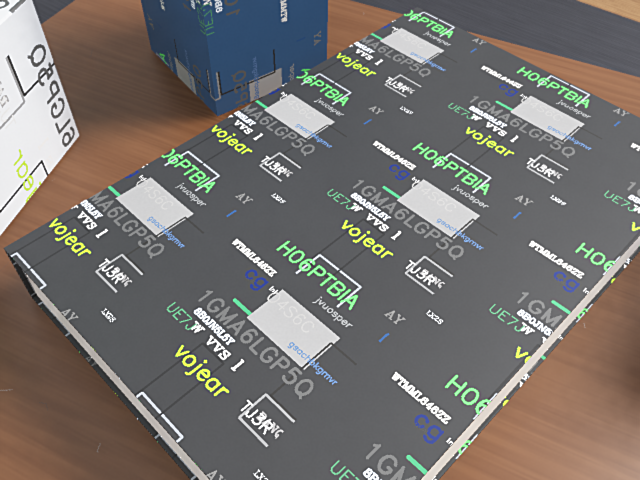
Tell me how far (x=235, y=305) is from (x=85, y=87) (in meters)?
0.19

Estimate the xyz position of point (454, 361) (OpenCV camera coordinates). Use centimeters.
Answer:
(4.3, 3.9, 20.8)

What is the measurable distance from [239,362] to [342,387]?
34mm

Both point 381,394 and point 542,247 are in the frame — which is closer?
point 381,394

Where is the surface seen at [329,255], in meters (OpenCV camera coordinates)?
(0.003, 0.006, 0.235)

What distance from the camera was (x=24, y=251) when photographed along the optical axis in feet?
0.77

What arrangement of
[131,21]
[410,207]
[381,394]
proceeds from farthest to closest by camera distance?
1. [131,21]
2. [410,207]
3. [381,394]

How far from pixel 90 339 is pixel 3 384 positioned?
0.166ft

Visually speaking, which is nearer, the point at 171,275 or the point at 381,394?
the point at 381,394

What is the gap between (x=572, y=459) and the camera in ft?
0.72

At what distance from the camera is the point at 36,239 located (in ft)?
0.78

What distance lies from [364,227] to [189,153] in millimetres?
81

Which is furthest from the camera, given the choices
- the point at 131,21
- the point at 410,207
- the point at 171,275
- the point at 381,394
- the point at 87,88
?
the point at 131,21

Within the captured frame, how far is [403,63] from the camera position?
0.31 m

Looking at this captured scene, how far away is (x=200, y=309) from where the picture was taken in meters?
0.22

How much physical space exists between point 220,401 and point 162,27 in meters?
0.22

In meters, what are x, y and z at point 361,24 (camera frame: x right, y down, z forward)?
(0.025, -0.129, 0.390)

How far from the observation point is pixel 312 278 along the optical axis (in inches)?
8.99

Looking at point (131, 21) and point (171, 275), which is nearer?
point (171, 275)

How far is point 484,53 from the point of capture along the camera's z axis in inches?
12.49

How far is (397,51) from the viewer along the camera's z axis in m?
0.32

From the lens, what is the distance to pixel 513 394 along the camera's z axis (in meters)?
0.23

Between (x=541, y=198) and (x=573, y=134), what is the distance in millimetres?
44
